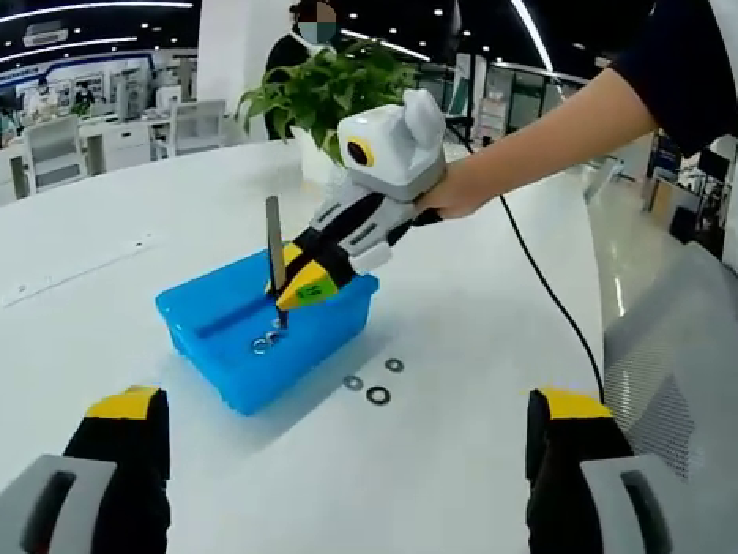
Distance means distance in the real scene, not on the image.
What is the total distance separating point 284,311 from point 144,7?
6.00m

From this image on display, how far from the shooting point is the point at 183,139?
2135 millimetres

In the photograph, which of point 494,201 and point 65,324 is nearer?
point 65,324

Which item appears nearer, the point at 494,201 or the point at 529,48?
the point at 494,201

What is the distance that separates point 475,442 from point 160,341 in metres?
0.28

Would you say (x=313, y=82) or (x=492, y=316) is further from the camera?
(x=313, y=82)

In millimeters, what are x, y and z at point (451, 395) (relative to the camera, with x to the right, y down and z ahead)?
(68, 97, 256)

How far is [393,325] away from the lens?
1.084ft

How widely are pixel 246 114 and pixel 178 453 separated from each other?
2.042ft

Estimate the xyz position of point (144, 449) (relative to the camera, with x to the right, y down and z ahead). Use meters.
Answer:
(-0.055, 0.046, 0.062)

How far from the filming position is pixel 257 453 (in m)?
0.19

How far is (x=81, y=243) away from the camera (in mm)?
376

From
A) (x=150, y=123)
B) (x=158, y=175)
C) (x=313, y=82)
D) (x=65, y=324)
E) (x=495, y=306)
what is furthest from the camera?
(x=150, y=123)

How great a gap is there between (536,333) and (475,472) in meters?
0.19

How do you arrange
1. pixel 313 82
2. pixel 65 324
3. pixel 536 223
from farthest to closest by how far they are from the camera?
pixel 536 223, pixel 313 82, pixel 65 324

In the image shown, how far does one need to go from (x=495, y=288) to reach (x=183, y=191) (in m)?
0.62

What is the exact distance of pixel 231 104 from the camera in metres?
2.83

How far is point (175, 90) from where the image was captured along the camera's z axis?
8.474ft

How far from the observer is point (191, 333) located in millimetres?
211

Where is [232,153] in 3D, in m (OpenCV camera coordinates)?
(-0.450, -0.402, 0.982)

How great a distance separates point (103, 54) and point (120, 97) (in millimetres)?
2856

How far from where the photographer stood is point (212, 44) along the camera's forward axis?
266.6cm

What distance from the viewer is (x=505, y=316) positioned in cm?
35.7
